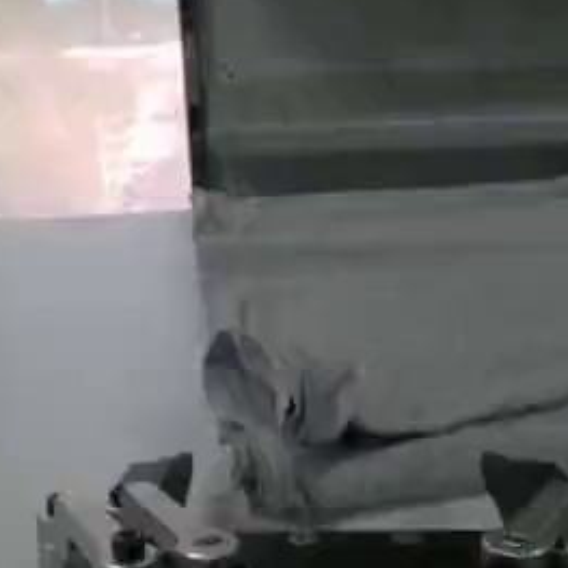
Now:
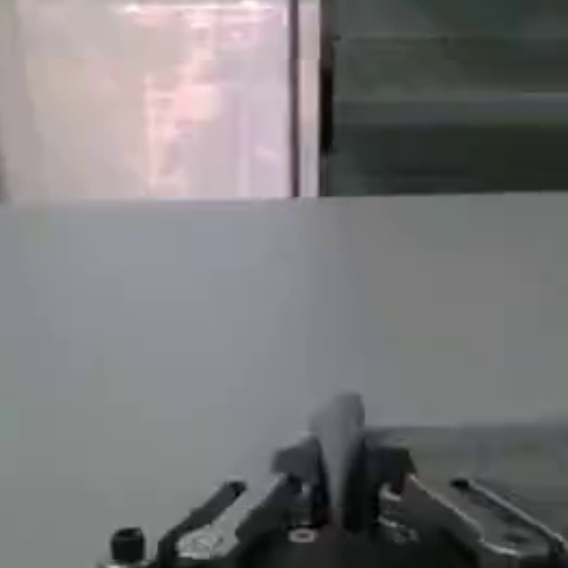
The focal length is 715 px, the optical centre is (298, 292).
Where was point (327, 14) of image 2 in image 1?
[193, 51]
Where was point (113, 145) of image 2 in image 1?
[28, 182]
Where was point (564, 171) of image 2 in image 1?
hidden
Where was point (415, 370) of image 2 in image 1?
[139, 344]
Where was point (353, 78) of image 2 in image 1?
[229, 109]
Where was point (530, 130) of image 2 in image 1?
[420, 154]
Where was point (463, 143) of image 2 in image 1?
[358, 168]
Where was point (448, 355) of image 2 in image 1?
[173, 332]
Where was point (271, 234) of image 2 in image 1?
[69, 244]
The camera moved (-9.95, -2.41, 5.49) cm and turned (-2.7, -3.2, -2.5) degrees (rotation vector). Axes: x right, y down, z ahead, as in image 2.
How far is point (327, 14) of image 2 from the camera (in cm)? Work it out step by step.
Same point in image 1: (193, 51)
Lens distortion: small
Corrected for the turn = (193, 51) rotated by (2.7, 3.2, 2.5) degrees = (243, 11)
Disparity in x = 243 - 327 = -84 px
Pixels from centre = 243 - 298 = -55 px
Depth = (focal length × move right - pixels from centre × move ahead) / disparity = (715 × (-9.95) - (-55) × 5.49) / (-84) = (-7114.25 - (-301.95)) / (-84) = -6812.3 / (-84) = 81.1 cm
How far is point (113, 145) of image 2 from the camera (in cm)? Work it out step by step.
Same point in image 1: (28, 182)
Lens distortion: small
Corrected for the turn = (28, 182) rotated by (2.7, 3.2, 2.5) degrees = (76, 139)
Disparity in x = 76 - 113 = -37 px
Pixels from centre = 76 - 298 = -222 px
Depth = (focal length × move right - pixels from centre × move ahead) / disparity = (715 × (-9.95) - (-222) × 5.49) / (-37) = (-7114.25 - (-1218.78)) / (-37) = -5895.47 / (-37) = 159.3 cm
